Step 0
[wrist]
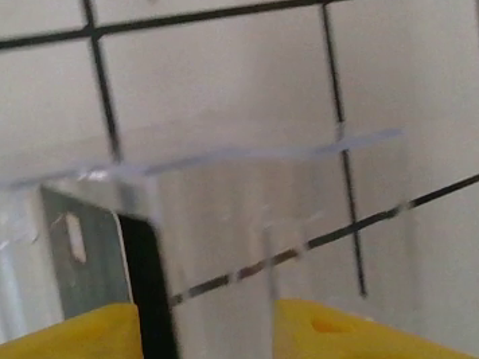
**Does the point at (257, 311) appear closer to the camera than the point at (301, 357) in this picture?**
no

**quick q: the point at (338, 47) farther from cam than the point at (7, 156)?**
yes

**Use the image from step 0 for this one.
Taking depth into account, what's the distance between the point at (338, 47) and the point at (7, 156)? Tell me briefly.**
Roughly 0.140 m.

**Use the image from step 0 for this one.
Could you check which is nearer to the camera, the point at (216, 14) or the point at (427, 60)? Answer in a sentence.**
That's the point at (216, 14).

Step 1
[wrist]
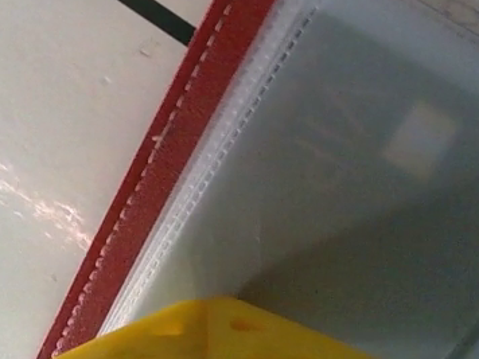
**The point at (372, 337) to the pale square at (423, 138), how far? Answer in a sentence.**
That's roughly 0.035 m.

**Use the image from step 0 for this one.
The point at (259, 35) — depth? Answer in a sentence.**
I'd say 0.204 m.

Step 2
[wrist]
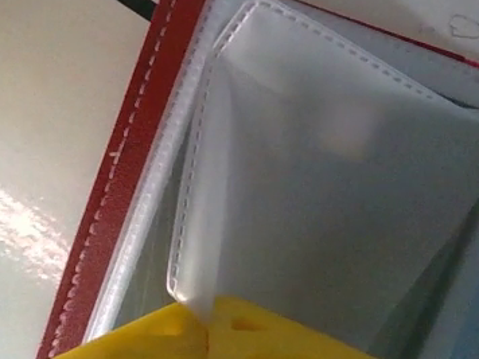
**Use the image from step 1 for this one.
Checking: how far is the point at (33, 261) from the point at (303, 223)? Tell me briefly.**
Roughly 0.057 m in a straight line.

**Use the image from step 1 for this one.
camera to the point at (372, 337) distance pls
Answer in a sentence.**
The depth is 0.096 m.

